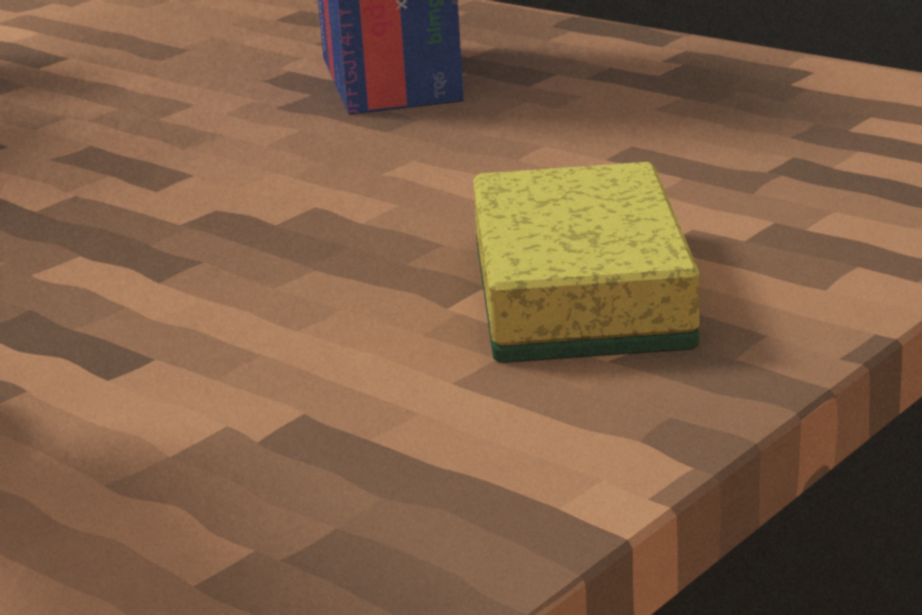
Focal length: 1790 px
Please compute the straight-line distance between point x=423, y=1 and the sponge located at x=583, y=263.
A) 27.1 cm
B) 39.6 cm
A

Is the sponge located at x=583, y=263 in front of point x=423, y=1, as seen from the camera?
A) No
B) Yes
B

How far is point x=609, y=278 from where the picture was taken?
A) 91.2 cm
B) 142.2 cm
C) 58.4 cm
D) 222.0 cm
C

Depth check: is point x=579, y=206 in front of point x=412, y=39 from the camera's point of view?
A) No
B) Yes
B

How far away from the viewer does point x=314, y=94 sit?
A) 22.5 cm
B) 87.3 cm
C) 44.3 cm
B

